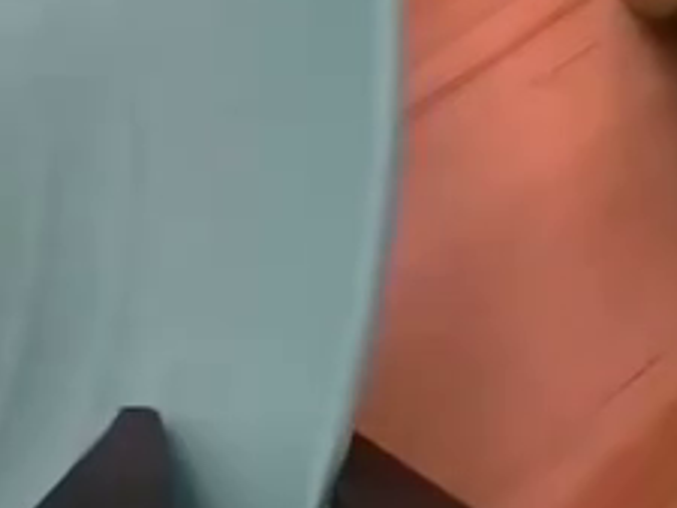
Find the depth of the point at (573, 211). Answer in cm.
about 11.8 cm
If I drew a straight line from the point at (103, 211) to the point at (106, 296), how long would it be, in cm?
about 1.0 cm
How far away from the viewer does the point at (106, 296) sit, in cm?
about 11.0 cm
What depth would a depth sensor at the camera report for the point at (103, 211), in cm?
about 11.1 cm
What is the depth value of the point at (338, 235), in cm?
about 10.2 cm
